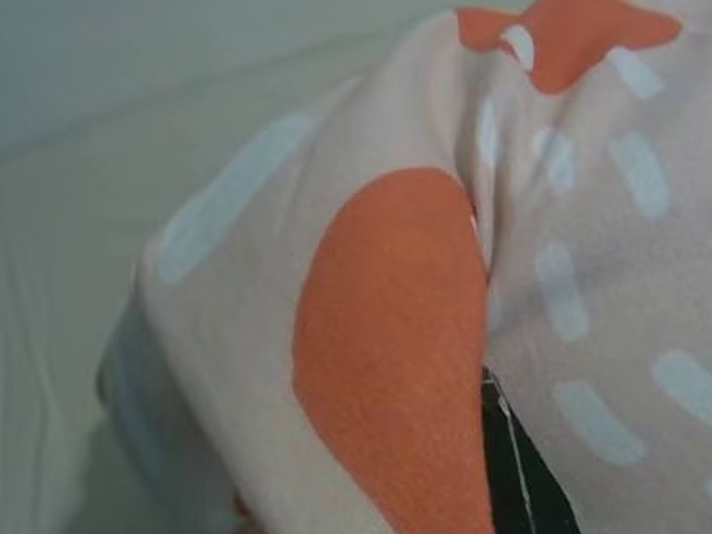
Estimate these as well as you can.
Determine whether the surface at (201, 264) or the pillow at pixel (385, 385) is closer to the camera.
pillow at pixel (385, 385)
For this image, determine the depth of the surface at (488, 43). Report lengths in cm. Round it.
13
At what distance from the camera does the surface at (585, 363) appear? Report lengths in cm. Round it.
10
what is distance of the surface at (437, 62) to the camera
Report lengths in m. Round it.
0.12
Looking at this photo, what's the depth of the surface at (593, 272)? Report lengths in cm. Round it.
10
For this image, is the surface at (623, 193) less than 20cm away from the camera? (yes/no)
Yes
